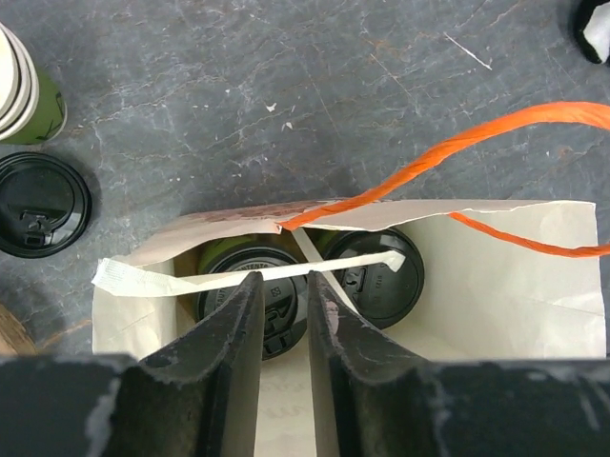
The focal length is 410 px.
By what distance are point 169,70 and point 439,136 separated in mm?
293

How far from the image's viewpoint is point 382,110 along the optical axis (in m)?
0.445

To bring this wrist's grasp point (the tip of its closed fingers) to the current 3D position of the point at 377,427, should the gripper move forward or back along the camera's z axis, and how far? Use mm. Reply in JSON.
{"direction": "back", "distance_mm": 99}

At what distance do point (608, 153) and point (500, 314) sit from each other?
39.0 centimetres

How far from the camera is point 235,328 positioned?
92mm

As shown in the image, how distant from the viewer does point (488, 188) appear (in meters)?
0.481

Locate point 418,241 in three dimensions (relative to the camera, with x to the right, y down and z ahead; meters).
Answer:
(0.093, 0.011, 0.342)

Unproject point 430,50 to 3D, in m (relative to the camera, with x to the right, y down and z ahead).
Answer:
(0.136, -0.193, 0.451)

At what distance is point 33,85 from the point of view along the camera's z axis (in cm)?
27.3

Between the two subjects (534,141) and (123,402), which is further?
(534,141)

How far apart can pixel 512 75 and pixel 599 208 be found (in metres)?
0.200

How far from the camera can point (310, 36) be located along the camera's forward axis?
42.1 cm

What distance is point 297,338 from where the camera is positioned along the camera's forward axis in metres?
0.300

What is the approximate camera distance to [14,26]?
361 mm

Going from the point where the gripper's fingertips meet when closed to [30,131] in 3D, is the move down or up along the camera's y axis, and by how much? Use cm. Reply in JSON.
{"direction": "up", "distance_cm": 9.4}

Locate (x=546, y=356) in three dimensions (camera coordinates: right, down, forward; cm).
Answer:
(12.8, 6.8, 22.2)

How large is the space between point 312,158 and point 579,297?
11.12 inches

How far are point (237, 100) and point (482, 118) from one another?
27.5cm

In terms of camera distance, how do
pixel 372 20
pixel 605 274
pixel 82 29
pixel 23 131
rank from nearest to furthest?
pixel 23 131 < pixel 82 29 < pixel 372 20 < pixel 605 274

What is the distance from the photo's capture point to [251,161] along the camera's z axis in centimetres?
41.8

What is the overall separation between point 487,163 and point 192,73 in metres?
0.338

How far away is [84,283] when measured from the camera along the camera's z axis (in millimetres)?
392

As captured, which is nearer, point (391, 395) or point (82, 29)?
point (391, 395)

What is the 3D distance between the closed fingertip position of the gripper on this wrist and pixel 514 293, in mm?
159

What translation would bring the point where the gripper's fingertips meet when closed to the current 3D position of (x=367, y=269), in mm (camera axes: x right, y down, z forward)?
(56, 13, 173)

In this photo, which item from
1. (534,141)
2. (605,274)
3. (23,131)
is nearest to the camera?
(23,131)

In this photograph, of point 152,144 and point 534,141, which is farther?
point 534,141
